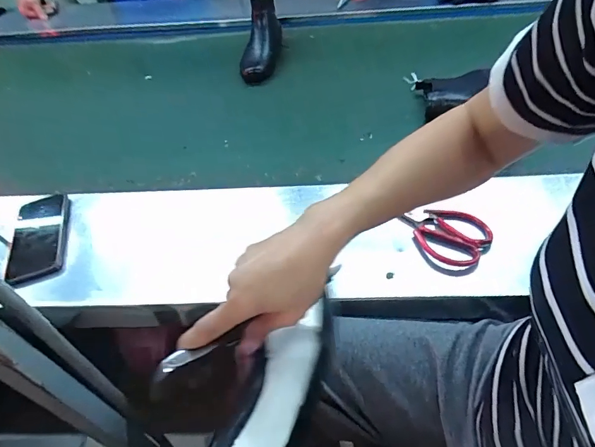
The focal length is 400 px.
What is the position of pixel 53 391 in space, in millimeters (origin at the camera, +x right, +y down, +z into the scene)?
(-263, 181, 462)

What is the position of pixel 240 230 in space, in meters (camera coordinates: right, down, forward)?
(-0.094, 0.011, 0.700)

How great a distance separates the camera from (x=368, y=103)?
1218 millimetres

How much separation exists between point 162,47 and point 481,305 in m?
1.238

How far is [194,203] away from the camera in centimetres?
71.7

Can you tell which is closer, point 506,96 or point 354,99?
point 506,96

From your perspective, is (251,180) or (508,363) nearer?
(508,363)

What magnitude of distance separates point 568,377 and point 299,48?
1.119m

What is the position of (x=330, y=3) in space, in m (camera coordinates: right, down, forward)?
(0.106, -0.678, 1.241)

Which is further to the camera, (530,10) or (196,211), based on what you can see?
(530,10)

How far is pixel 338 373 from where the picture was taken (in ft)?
1.610

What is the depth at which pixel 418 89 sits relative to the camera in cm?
89.9

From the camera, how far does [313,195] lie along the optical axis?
694 mm

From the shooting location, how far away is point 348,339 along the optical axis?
1.662 ft

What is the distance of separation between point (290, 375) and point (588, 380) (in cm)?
23.1

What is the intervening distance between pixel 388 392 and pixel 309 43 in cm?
100.5

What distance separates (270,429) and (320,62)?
3.389 ft

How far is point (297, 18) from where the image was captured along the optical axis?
3.998 ft

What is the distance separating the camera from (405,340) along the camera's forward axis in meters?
0.496

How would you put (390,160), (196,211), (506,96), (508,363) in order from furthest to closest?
(196,211) → (508,363) → (390,160) → (506,96)

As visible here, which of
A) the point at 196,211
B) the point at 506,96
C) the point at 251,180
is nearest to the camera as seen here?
the point at 506,96

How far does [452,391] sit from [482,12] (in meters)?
1.146

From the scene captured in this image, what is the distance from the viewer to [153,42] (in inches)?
51.17
